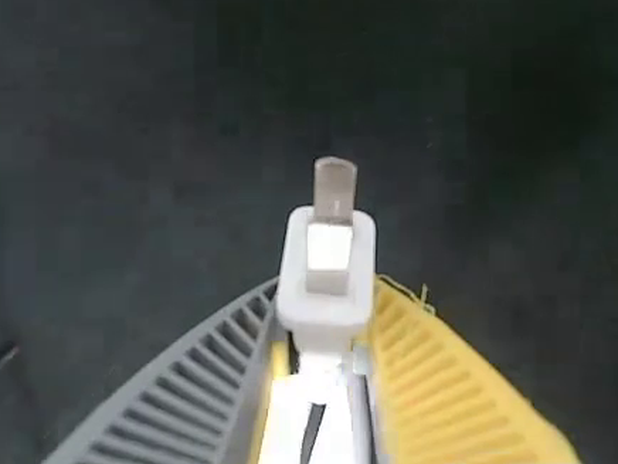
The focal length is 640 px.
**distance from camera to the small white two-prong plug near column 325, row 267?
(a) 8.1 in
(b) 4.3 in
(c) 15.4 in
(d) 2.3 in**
b

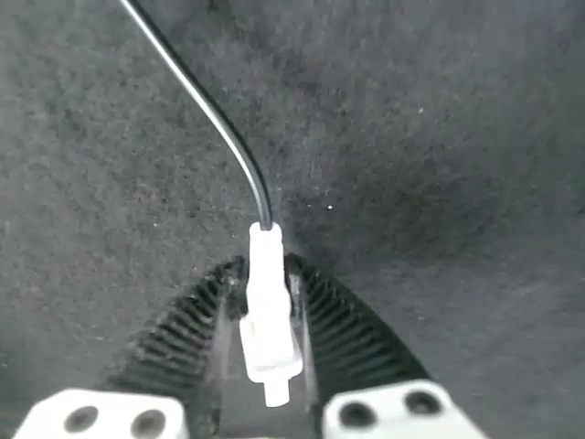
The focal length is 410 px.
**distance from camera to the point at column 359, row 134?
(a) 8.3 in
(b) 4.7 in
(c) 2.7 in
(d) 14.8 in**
b

